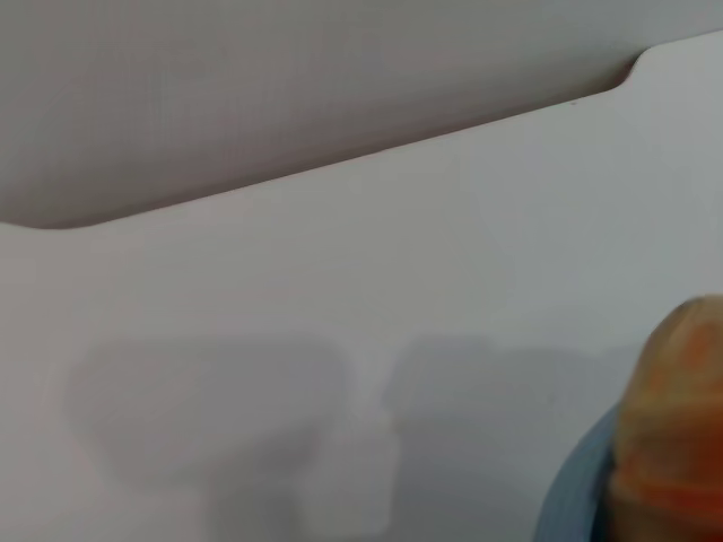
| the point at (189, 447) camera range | 25.2cm |
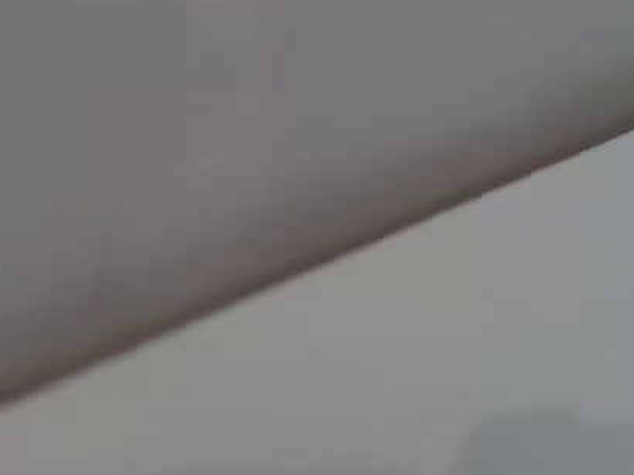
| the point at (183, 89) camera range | 28.1cm |
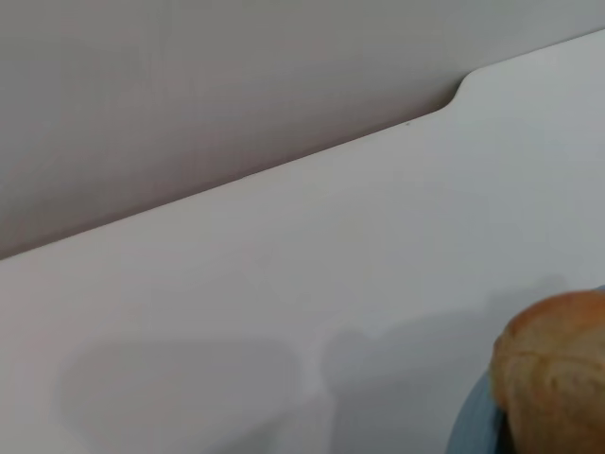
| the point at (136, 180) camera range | 32.2cm |
